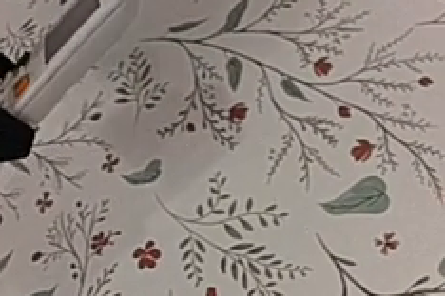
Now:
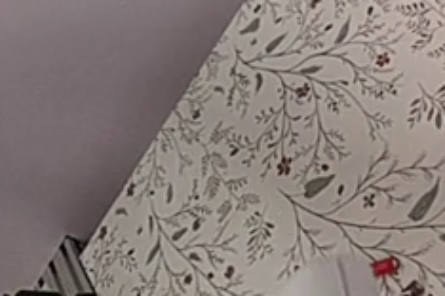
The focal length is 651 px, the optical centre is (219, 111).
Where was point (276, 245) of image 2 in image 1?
out of view
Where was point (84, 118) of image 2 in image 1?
out of view
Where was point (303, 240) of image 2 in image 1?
out of view
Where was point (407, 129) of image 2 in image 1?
out of view
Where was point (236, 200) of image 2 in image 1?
out of view
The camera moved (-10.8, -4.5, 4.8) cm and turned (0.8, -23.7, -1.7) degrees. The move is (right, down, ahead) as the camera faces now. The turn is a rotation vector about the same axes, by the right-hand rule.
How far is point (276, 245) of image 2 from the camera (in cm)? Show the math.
In image 1: out of view, so can't triangulate
Depth ≈ 53.0 cm
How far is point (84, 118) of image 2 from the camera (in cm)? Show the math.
In image 1: out of view, so can't triangulate
Depth ≈ 78.3 cm
